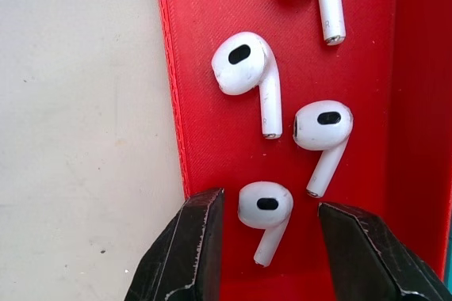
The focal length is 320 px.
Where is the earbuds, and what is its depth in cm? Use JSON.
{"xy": [266, 207], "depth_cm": 9.5}
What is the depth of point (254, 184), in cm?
10.0
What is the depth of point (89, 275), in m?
0.11
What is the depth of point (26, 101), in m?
0.09
